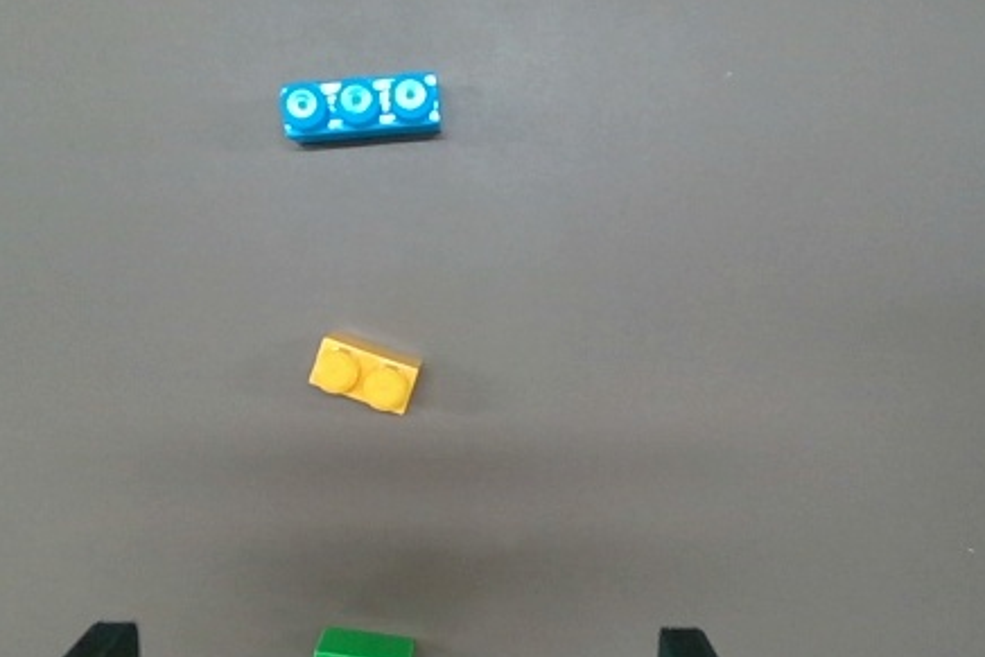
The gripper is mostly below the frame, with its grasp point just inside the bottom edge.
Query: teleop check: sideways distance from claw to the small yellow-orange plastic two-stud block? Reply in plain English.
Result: Should be 52 millimeters left.
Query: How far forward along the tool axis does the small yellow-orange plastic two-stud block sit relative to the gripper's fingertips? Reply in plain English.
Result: Approximately 372 millimeters.
